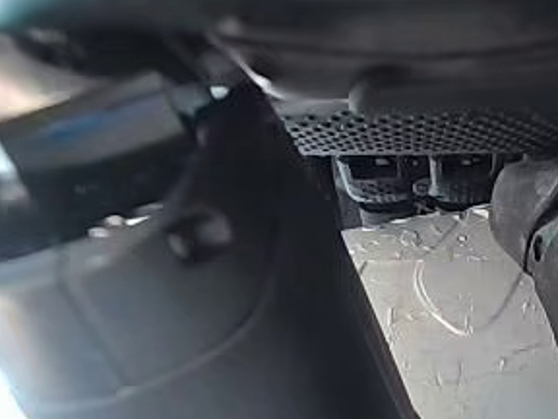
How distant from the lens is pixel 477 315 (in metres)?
0.09

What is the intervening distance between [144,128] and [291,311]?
0.070ft

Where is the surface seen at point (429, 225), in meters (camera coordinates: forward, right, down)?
(0.104, 0.027, 0.003)

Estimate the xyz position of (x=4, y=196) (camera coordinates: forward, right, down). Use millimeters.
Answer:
(59, -24, -1)

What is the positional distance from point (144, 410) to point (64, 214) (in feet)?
0.06

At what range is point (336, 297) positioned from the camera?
2.47 inches

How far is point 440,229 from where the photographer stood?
0.336 feet

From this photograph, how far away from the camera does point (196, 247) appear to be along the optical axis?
2.08 inches

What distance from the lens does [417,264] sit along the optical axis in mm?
101

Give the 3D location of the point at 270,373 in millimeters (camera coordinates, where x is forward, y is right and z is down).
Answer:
(57, -1, 16)

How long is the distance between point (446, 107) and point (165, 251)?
0.03 m

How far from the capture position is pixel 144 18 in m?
0.05

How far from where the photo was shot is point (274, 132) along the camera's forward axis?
0.06 meters

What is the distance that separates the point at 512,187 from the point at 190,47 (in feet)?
0.17

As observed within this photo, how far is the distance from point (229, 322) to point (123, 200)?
0.048 feet

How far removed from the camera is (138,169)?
2.25 inches

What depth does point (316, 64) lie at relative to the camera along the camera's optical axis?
55 mm
